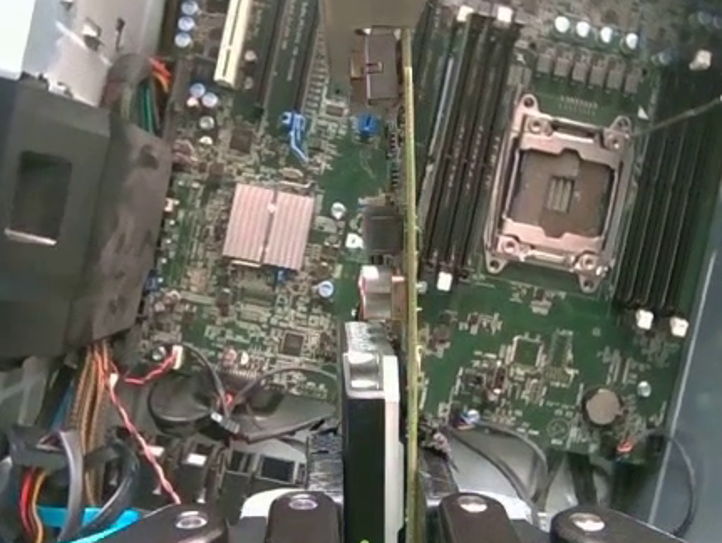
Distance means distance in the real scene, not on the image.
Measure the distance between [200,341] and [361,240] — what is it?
10.7 centimetres

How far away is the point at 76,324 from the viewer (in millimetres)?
263

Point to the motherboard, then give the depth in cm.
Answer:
(293, 325), 37.5 cm

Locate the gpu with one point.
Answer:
[406,344]

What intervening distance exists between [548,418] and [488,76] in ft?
0.653

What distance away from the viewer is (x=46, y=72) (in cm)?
23.6

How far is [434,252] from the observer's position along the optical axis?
1.222 ft

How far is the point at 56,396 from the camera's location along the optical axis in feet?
1.009

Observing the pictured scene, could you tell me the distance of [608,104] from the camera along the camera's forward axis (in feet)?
1.234

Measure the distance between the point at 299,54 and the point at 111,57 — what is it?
10.7 cm

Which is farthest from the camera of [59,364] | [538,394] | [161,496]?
[538,394]

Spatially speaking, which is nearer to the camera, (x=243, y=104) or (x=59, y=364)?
(x=59, y=364)

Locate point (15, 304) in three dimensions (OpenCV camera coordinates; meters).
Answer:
(-0.125, 0.012, 0.235)

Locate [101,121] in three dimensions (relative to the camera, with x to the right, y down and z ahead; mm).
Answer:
(-99, -57, 246)

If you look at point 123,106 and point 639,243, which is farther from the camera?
point 639,243

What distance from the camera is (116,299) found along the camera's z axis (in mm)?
304

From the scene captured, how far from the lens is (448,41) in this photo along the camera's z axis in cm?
36.7

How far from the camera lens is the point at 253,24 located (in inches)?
14.26

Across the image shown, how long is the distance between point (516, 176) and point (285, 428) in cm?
18.9
